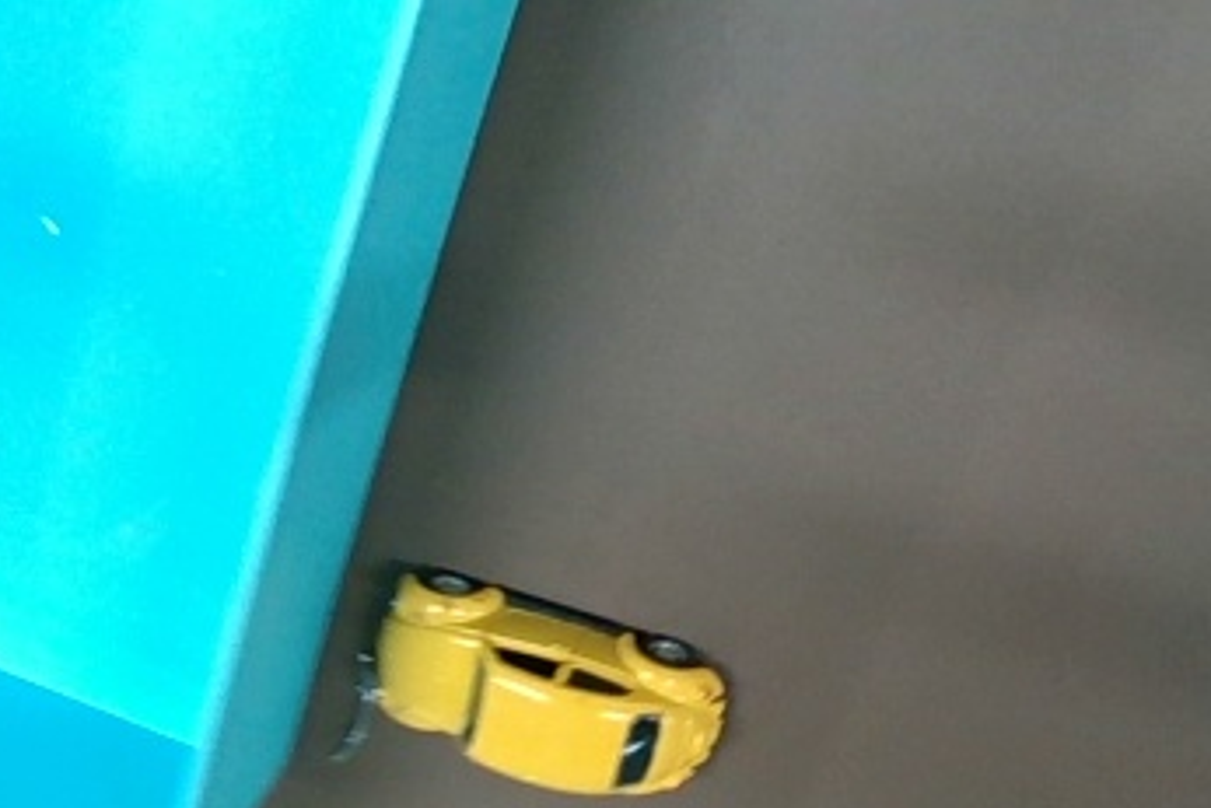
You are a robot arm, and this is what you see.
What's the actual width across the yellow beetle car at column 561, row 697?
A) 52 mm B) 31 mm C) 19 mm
A)

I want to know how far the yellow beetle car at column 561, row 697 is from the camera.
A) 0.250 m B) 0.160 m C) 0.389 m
C)

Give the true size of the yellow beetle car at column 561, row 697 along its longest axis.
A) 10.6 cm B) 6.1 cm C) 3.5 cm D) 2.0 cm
A)

